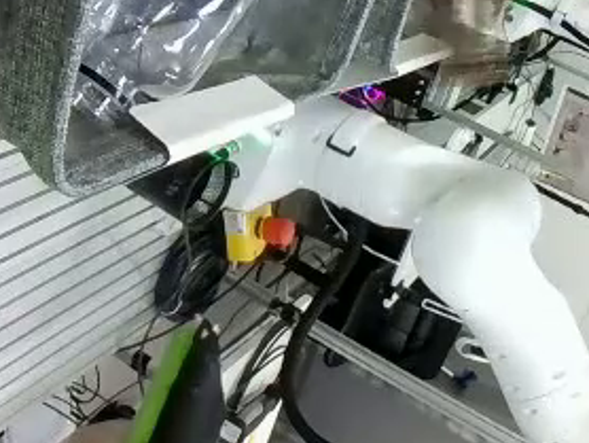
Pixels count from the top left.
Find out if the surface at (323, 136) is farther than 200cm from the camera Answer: no
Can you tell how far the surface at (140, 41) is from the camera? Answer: From the lens, the surface at (140, 41) is about 41.5cm away.
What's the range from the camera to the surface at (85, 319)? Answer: In this image, the depth of the surface at (85, 319) is roughly 89.9cm.
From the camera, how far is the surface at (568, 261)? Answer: The z-distance from the camera to the surface at (568, 261) is 327.7cm.
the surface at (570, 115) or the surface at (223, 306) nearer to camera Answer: The surface at (570, 115) and the surface at (223, 306) differ in depth, and the closer of them is the surface at (223, 306).
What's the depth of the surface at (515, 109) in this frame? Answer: Relative to the camera, the surface at (515, 109) sits at a depth of 244.6cm.
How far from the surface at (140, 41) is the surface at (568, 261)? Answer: The distance of the surface at (568, 261) from the surface at (140, 41) is about 315.9cm.
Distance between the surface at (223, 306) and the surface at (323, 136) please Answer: The Euclidean distance from the surface at (223, 306) to the surface at (323, 136) measures 38.8cm.
